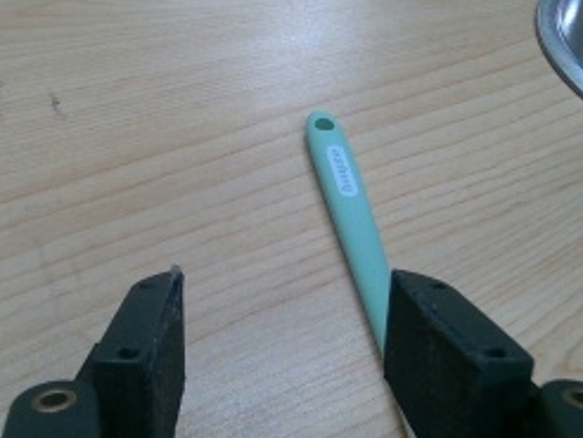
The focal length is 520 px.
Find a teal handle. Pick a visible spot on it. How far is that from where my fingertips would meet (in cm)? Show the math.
Where the fingertips would meet: pixel (276, 316), depth ≈ 11.4 cm
Teal handle: pixel (330, 155), depth ≈ 18.8 cm
Forward = object depth − fingertip depth = 18.8 − 11.4 = 7.4 cm
Right of the fingertips ≈ 2.6 cm
Down from the fingertips ≈ -5.4 cm
Distance = √(forward² + right² + down²) = √(7.4² + 2.6² + (-5.4)²) = 9.5 cm
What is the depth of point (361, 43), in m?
0.234
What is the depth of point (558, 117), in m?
0.217
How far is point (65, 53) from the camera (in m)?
0.218
